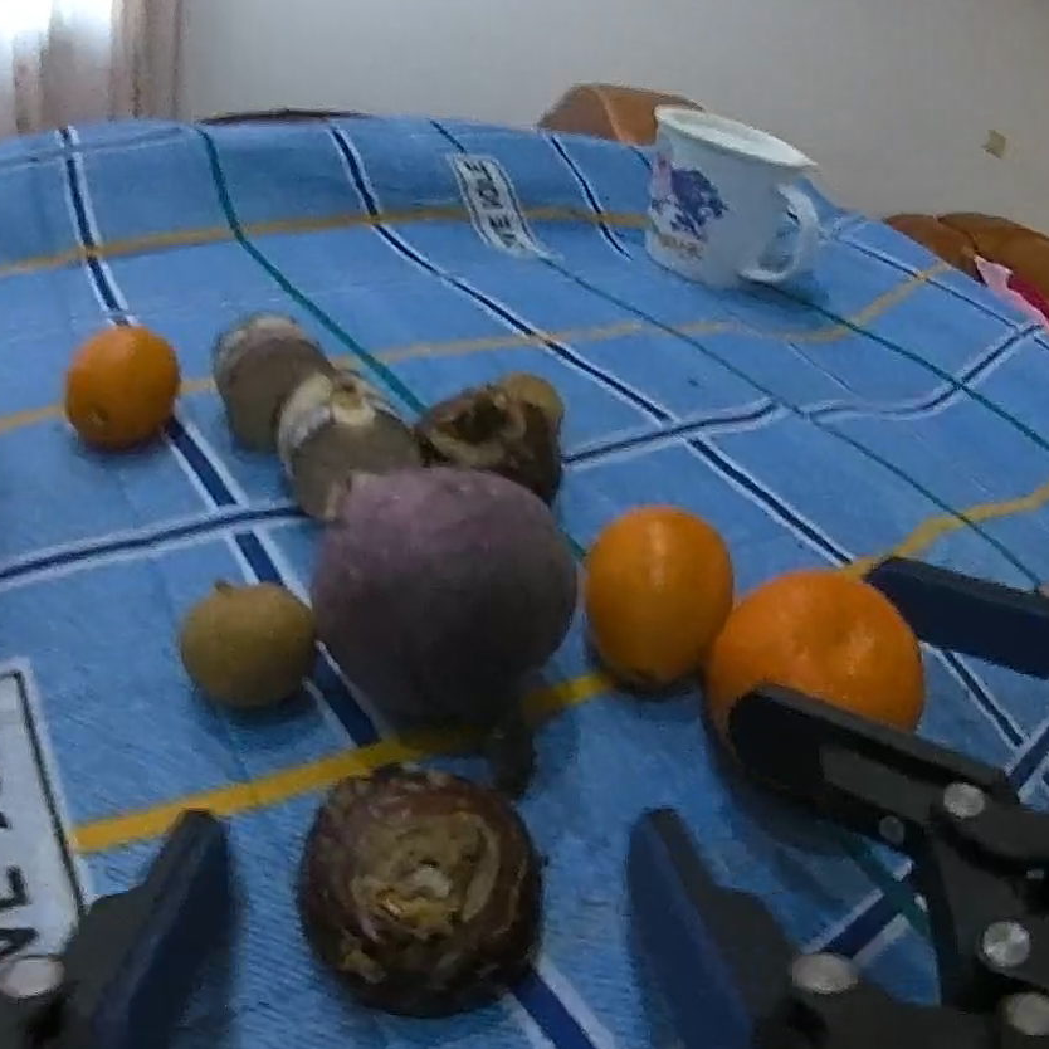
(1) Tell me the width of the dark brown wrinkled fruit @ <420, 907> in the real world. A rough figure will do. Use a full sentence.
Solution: Edge to edge, the dark brown wrinkled fruit @ <420, 907> spans 4 cm.
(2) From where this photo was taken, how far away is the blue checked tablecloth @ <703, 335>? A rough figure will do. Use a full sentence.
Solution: In camera coordinates, the blue checked tablecloth has a depth of 33 cm.
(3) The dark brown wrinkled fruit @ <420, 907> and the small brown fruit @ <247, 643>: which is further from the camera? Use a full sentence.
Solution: Of the dark brown wrinkled fruit @ <420, 907> and the small brown fruit @ <247, 643>, the one with the larger depth is the small brown fruit.
